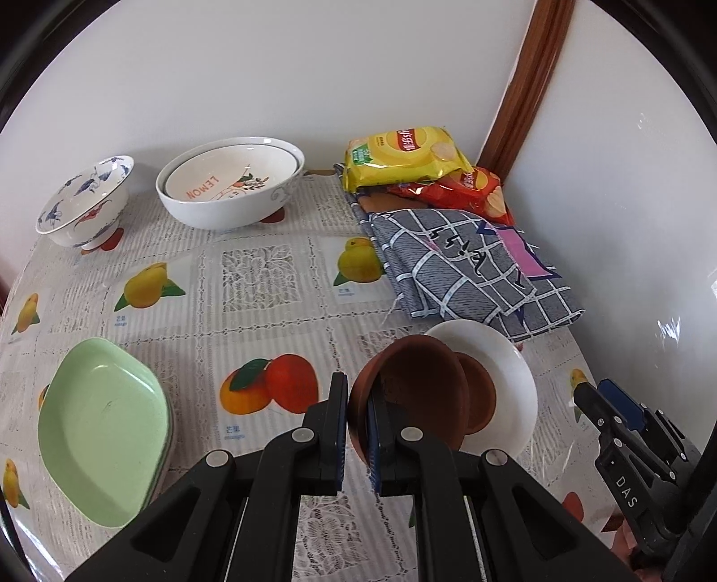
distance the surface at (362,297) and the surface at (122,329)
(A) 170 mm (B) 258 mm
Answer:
(B)
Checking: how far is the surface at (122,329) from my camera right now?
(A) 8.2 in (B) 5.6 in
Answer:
(A)
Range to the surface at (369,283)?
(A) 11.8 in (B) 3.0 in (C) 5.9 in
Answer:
(A)
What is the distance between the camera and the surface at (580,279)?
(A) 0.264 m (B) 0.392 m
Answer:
(B)
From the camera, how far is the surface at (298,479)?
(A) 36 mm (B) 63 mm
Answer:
(B)
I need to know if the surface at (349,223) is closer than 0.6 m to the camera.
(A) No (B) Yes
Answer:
(B)
